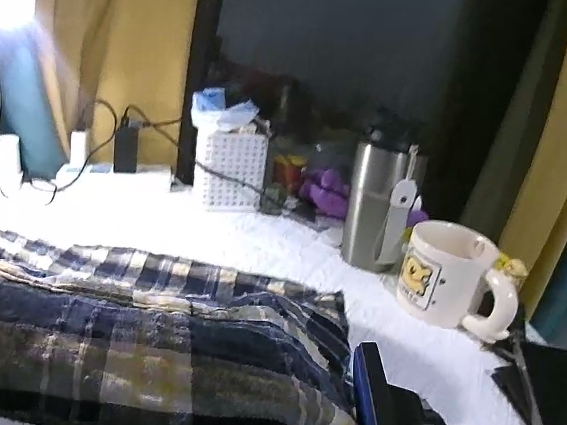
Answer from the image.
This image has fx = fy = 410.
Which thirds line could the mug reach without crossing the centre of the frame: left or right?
right

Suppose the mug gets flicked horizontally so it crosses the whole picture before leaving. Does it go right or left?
left

